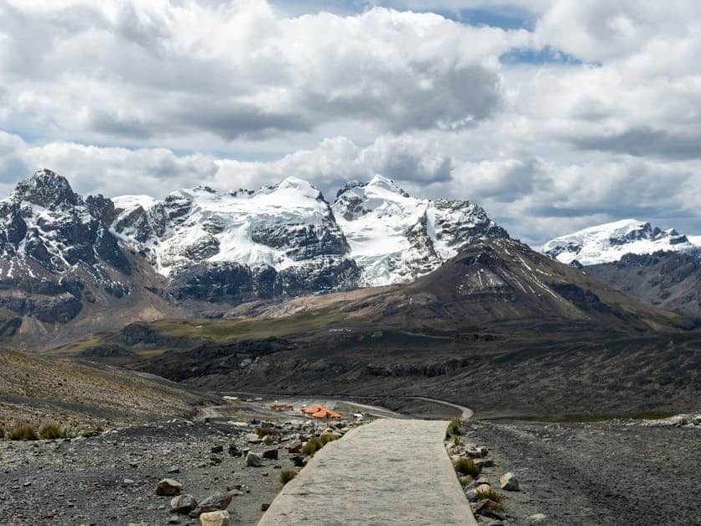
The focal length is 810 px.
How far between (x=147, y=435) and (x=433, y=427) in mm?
18839

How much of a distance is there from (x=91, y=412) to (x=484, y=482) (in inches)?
1906

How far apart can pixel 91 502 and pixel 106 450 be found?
43.6 ft

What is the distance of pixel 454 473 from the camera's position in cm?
2857

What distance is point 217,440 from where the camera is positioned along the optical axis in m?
46.6

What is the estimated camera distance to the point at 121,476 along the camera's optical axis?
28.9m

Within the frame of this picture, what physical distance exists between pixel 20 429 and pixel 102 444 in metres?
7.27

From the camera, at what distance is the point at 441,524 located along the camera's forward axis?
66.3ft

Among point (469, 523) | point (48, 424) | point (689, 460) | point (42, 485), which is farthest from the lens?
point (48, 424)

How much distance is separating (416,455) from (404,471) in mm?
4977

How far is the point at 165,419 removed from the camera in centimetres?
7953

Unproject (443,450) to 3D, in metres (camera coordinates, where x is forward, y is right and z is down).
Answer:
(36.51, 4.16, 8.40)

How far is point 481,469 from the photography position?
3247cm

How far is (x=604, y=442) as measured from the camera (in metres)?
41.0

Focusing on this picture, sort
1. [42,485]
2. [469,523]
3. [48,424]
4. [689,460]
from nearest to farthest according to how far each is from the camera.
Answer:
1. [469,523]
2. [42,485]
3. [689,460]
4. [48,424]

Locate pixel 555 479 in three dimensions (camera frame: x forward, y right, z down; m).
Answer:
(29.63, 7.48, 7.89)

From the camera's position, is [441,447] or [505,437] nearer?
[441,447]

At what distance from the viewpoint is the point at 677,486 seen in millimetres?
27411

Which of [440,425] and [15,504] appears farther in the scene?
[440,425]

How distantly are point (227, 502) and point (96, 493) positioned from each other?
5083 mm

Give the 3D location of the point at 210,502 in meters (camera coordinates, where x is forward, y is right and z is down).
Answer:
(22.96, -3.96, 6.74)

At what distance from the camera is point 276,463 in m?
33.3

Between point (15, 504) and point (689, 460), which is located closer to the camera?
point (15, 504)
